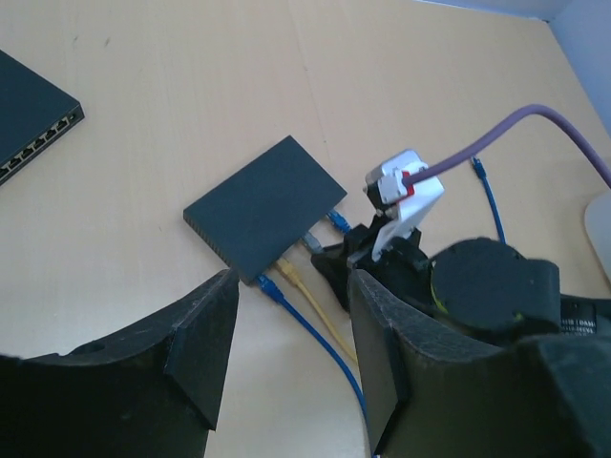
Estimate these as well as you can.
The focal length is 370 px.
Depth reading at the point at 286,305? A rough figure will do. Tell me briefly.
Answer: It's 385 mm away.
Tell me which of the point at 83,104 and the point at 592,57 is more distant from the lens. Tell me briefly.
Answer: My answer is the point at 592,57.
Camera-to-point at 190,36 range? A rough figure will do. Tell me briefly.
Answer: The point at 190,36 sits about 483 mm away.
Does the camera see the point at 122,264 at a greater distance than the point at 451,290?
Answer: Yes.
